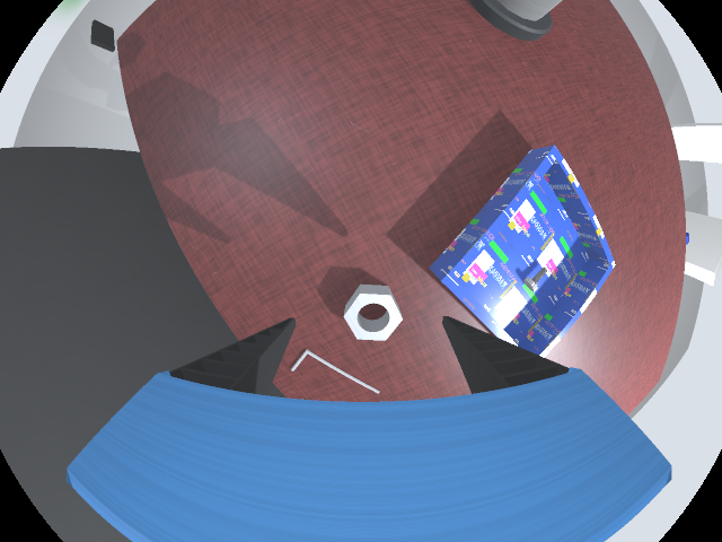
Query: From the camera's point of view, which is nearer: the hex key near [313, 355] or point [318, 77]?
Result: point [318, 77]
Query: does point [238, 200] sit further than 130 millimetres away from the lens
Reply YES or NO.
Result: YES
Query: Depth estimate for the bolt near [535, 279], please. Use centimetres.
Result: 18.3 centimetres
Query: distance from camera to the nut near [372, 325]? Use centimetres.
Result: 19.7 centimetres
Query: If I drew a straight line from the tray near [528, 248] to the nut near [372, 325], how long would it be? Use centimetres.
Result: 15.1 centimetres
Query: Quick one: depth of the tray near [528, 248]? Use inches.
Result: 7.3 inches
